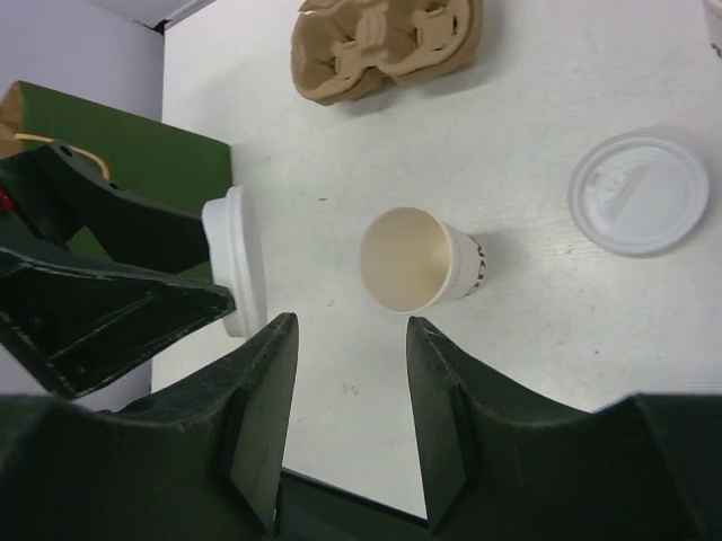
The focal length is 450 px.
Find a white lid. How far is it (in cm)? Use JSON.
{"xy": [640, 186], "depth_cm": 34.1}
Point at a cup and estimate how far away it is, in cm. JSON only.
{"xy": [420, 264], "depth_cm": 43.3}
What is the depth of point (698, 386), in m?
0.323
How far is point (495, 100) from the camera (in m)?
0.428
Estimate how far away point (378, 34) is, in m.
0.435
